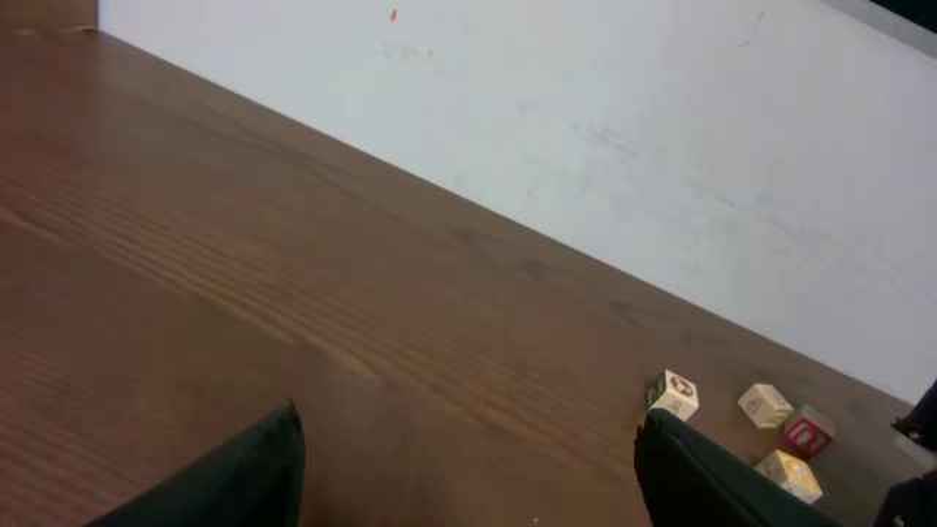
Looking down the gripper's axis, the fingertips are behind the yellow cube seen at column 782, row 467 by 19.1 centimeters.
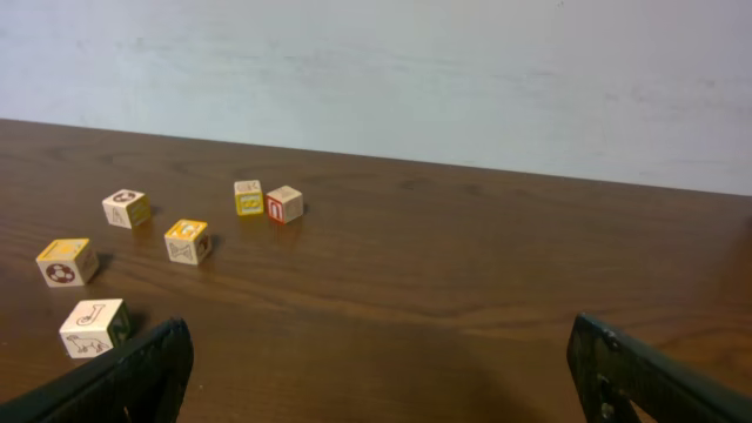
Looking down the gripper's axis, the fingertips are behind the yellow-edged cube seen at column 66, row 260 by 19.6 centimeters.
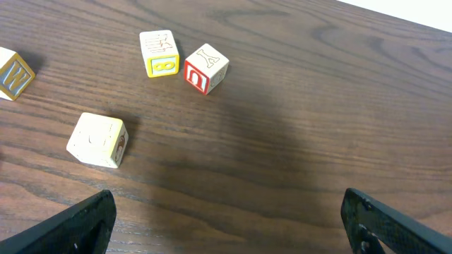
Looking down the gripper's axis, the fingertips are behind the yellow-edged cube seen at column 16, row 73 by 10.8 centimeters.
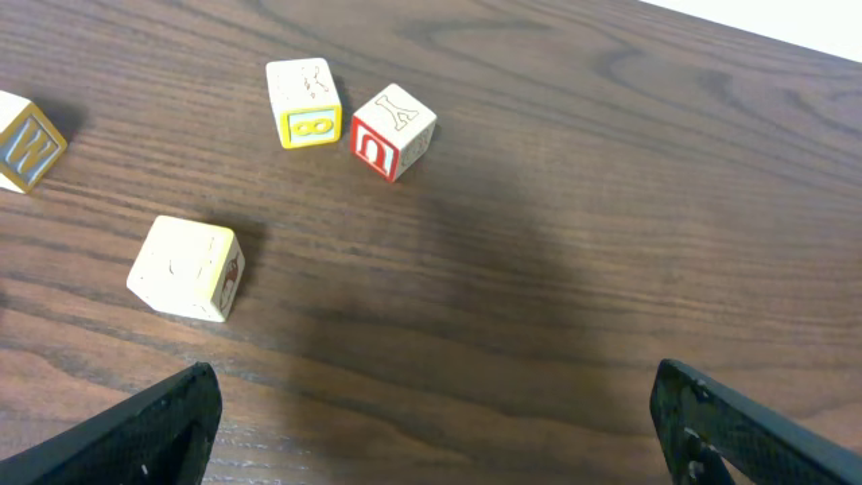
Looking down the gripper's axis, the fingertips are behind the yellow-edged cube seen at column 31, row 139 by 10.8 centimeters.
